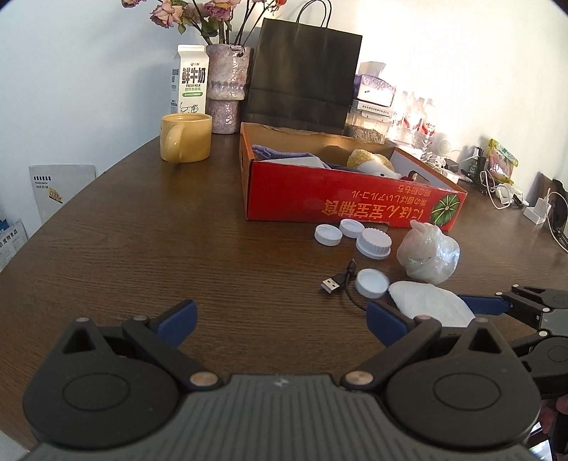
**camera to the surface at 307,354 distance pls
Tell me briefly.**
Maybe 16.9 cm.

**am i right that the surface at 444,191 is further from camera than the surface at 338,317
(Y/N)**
Y

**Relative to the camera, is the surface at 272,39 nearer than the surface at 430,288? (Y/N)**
N

